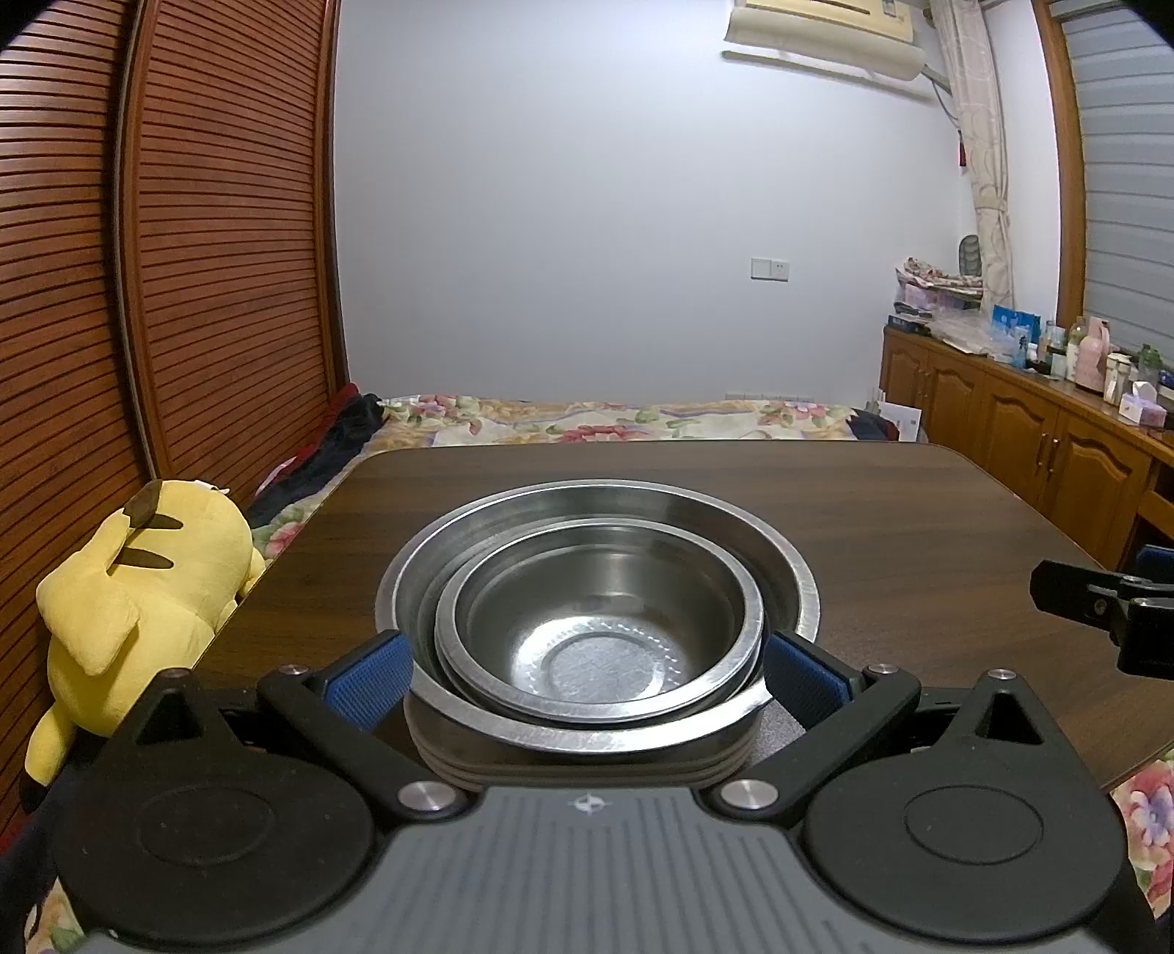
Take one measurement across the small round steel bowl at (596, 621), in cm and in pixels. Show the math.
True size ≈ 12.7 cm
Opposite edges: (436, 620), (764, 620)
Size in the image = 764 - 436 = 328 px
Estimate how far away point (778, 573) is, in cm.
21.6
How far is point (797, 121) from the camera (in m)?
1.678
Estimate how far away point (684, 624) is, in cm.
24.5
